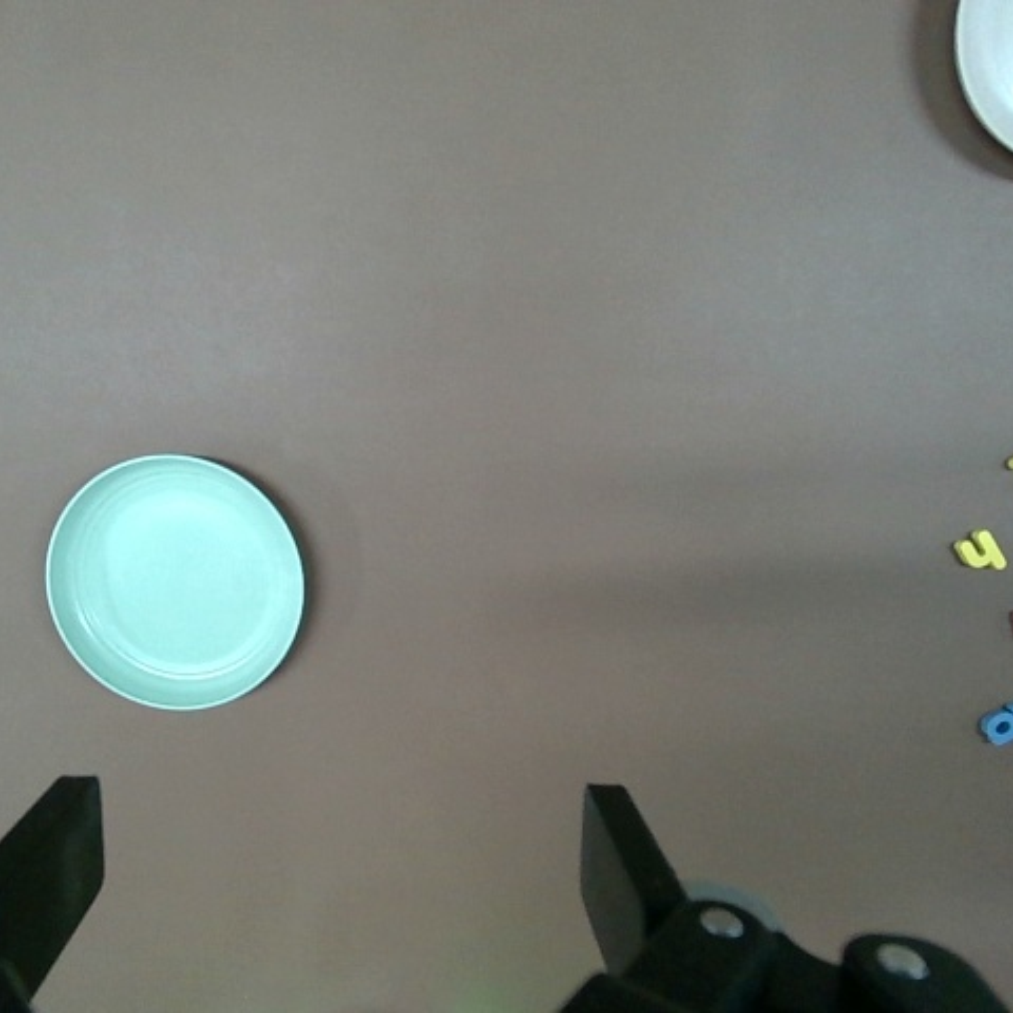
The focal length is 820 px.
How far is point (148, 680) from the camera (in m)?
0.646
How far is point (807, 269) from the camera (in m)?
0.590
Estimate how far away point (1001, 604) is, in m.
0.622
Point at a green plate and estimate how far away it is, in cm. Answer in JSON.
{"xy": [180, 579], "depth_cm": 64.2}
